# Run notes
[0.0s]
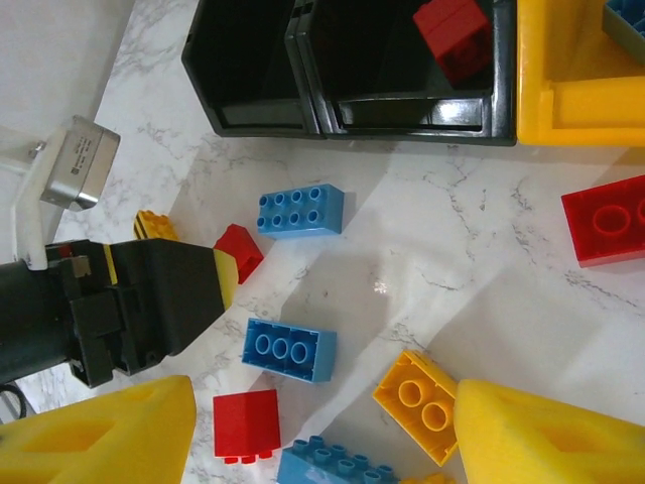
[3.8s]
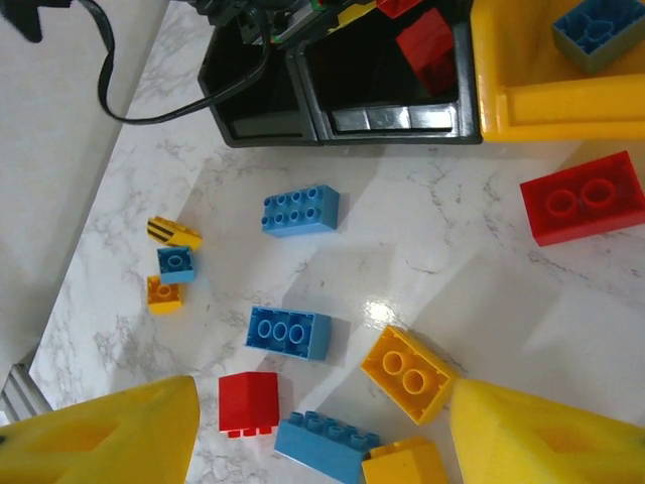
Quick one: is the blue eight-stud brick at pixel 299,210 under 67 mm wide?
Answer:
Yes
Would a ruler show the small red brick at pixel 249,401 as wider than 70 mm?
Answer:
No
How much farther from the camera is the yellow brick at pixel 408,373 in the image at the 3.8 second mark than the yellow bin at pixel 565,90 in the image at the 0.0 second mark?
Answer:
54 mm
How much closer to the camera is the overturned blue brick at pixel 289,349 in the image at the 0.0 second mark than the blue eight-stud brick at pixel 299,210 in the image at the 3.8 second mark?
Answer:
56 mm
